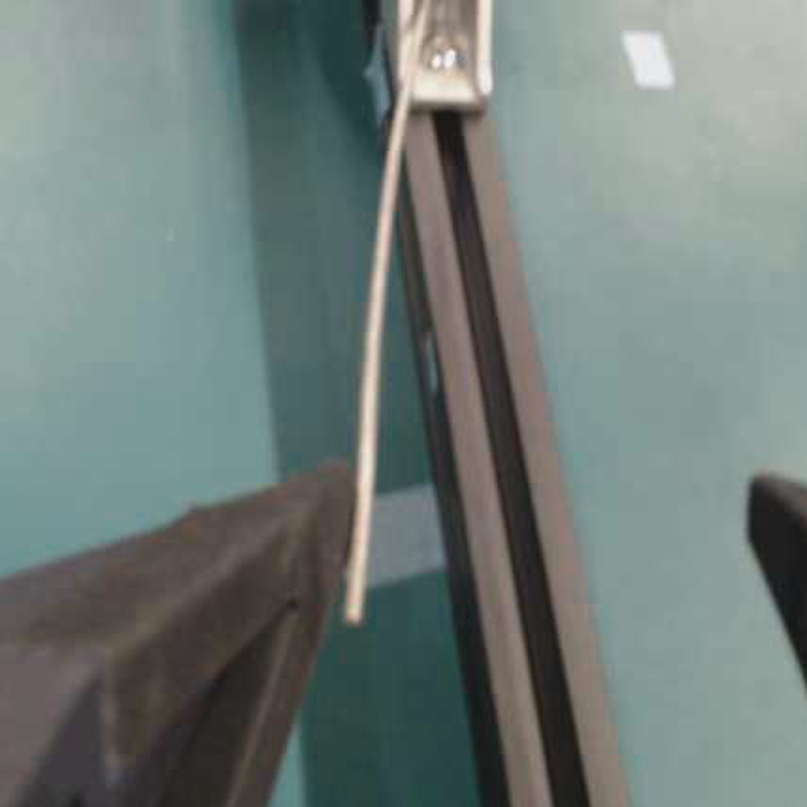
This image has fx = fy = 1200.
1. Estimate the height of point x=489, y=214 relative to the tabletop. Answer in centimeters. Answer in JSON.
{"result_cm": 3.7}
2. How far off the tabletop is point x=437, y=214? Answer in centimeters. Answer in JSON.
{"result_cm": 3.6}
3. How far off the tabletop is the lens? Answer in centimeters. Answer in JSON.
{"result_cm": 22.1}
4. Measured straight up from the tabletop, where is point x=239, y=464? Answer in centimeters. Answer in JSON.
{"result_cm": 0.0}
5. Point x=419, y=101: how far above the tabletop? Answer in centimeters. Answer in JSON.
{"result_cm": 3.9}
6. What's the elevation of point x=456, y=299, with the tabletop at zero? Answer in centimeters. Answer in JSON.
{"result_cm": 3.6}
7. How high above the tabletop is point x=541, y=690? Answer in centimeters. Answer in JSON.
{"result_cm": 2.6}
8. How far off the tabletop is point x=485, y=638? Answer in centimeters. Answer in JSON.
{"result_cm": 3.2}
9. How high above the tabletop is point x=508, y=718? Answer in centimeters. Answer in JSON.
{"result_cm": 3.1}
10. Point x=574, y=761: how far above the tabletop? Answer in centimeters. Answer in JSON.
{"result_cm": 2.4}
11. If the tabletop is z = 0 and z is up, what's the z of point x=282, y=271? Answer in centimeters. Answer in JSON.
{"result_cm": 0.0}
